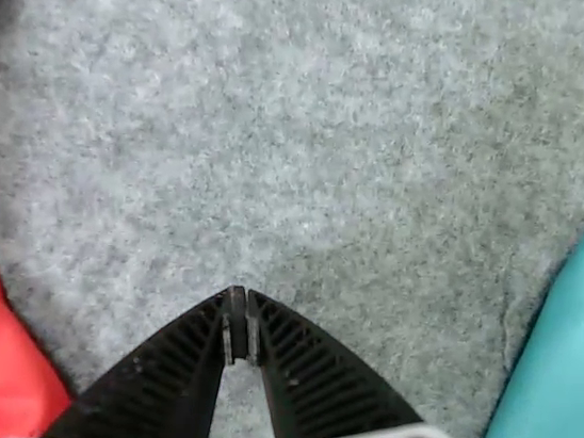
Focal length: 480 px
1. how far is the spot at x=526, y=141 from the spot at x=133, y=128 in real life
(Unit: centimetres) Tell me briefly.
Straight line: 12.1 cm.
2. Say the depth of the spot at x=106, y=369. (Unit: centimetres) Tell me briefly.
Somewhere near 13.8 cm.
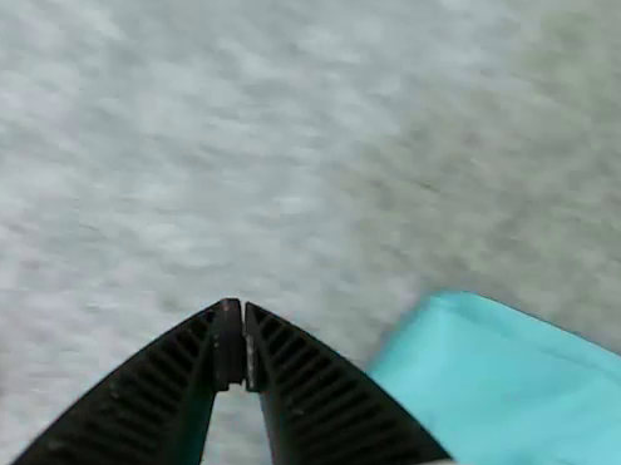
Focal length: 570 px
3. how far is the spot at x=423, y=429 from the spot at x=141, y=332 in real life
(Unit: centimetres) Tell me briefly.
Straight line: 12.0 cm.
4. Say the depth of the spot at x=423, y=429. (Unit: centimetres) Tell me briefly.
Somewhere near 9.1 cm.
